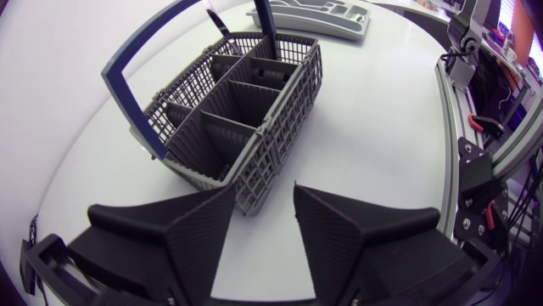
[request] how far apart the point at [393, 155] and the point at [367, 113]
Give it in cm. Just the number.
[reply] 8
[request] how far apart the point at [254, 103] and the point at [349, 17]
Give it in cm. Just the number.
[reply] 52
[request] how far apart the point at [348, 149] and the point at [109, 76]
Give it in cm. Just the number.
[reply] 28
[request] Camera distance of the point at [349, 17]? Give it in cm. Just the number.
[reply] 49
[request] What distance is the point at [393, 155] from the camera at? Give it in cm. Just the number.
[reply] 24
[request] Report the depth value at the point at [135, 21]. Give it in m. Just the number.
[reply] 0.47
